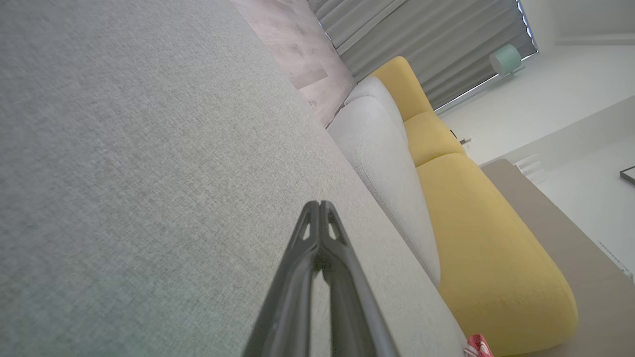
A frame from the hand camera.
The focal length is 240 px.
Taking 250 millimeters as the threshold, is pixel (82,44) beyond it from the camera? Nope.
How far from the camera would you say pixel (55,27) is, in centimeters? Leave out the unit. 12.5
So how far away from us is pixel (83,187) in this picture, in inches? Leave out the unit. 4.2
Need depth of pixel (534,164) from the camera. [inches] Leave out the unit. 63.6
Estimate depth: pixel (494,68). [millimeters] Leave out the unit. 2718
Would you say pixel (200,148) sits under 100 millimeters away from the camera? Nope.
